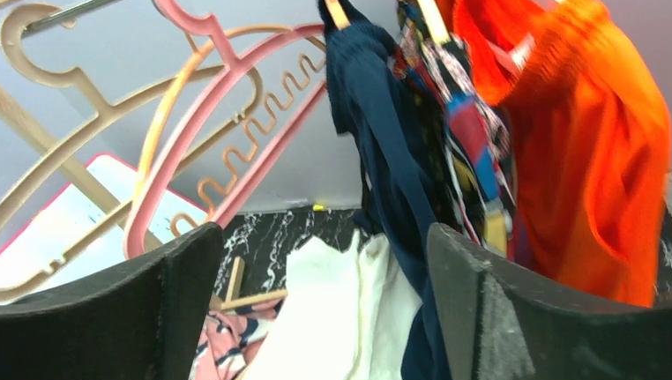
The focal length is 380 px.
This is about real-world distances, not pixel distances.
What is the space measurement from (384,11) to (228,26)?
0.277 metres

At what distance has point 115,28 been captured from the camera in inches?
28.26

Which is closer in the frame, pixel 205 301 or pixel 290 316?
pixel 205 301

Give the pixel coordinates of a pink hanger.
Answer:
(226, 85)

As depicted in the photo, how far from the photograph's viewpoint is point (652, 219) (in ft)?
0.836

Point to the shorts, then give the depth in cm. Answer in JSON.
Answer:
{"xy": [384, 146], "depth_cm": 28.6}

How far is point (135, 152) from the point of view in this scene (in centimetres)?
95.9

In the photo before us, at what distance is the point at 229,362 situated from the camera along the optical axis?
0.634 meters

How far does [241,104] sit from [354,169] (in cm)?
27.1

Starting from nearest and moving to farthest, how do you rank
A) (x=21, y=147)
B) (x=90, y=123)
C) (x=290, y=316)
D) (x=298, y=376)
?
(x=90, y=123) < (x=298, y=376) < (x=290, y=316) < (x=21, y=147)

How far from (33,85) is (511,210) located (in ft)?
3.165

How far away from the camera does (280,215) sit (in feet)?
3.042

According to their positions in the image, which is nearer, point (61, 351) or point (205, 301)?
point (61, 351)

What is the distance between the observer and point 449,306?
0.120 meters

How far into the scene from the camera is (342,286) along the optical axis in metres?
0.596

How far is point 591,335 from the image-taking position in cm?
5.2

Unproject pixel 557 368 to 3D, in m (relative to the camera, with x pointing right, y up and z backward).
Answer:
(0.037, -0.029, -0.062)

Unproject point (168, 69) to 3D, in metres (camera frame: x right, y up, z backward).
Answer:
(-0.333, 0.240, -0.758)
